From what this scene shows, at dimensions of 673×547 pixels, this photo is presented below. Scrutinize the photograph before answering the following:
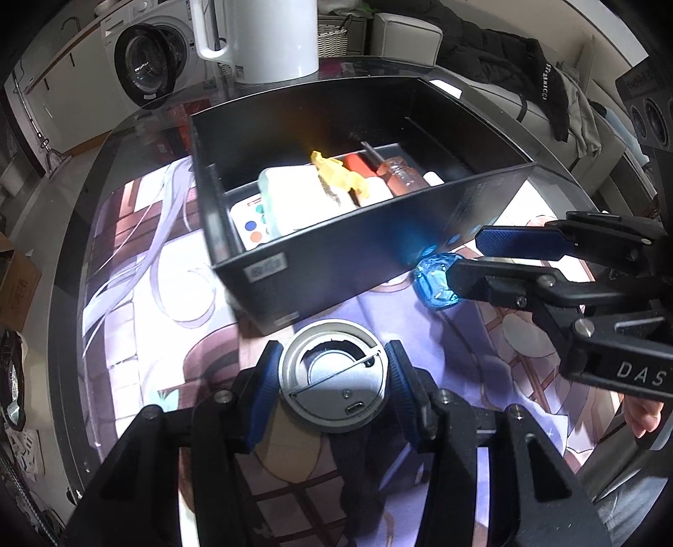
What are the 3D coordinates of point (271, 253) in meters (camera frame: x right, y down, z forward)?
(-0.019, -0.008, 0.075)

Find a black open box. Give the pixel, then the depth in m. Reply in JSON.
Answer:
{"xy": [336, 256], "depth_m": 0.096}

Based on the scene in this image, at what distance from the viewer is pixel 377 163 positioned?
17.9 centimetres

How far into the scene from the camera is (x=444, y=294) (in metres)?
0.135

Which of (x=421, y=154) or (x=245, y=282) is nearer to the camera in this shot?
(x=245, y=282)

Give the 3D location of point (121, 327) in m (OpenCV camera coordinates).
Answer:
(-0.142, 0.032, 0.126)

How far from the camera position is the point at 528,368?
12.5 centimetres

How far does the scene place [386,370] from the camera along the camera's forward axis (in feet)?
0.363

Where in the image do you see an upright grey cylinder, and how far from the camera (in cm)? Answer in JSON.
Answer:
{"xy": [332, 378], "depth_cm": 11.0}

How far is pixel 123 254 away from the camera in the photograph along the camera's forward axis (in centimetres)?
15.1

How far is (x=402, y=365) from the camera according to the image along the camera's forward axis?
0.097m

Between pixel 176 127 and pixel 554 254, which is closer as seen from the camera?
pixel 554 254

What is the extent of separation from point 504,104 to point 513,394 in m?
1.022

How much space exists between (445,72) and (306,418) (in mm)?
644

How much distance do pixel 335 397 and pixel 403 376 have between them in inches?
1.31

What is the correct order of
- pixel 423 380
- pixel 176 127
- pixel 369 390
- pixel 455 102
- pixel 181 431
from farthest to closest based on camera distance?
pixel 176 127 > pixel 455 102 > pixel 369 390 > pixel 423 380 > pixel 181 431

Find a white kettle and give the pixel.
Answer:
(261,38)

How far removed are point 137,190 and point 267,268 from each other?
0.212m

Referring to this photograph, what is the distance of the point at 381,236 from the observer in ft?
0.320

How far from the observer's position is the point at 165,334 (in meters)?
0.127
